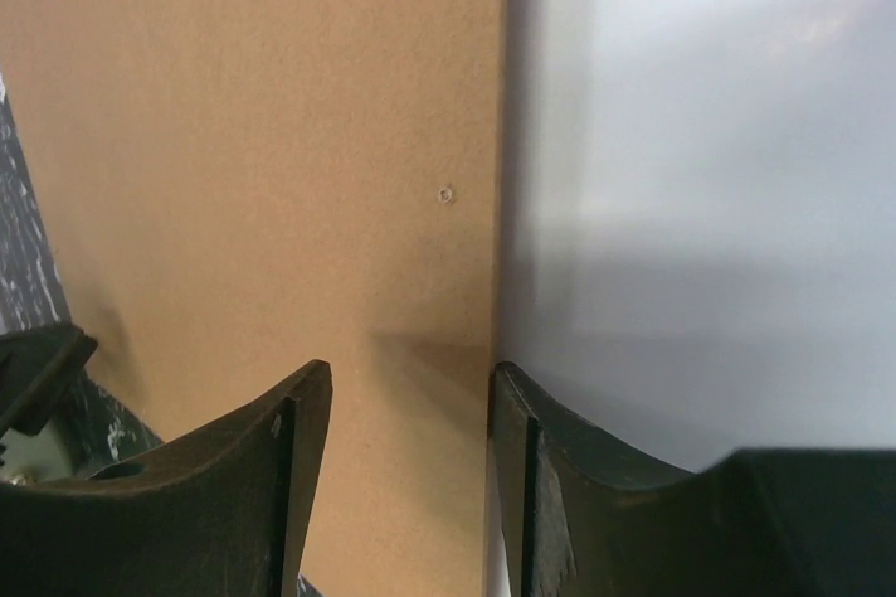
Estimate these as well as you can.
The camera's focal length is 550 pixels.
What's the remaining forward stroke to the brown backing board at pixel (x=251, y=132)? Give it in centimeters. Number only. 8.8
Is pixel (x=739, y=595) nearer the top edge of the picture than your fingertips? no
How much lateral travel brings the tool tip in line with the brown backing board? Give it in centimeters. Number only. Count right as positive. -5.6
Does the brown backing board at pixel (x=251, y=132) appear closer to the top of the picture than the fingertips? yes
